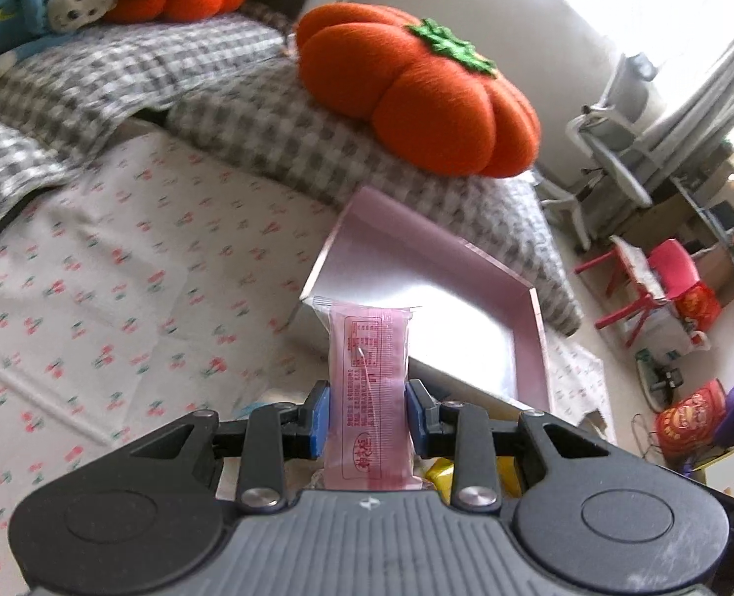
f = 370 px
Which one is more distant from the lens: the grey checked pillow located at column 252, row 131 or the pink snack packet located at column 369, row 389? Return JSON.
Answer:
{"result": "grey checked pillow"}
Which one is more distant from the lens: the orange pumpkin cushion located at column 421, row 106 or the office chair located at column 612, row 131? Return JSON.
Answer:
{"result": "office chair"}
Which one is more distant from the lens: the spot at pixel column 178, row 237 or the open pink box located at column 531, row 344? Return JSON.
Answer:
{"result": "open pink box located at column 531, row 344"}
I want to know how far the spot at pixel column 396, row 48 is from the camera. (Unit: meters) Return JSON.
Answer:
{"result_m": 0.33}
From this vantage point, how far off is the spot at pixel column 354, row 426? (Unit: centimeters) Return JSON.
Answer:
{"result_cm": 13}
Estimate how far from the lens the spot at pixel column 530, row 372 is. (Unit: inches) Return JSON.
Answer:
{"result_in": 14}
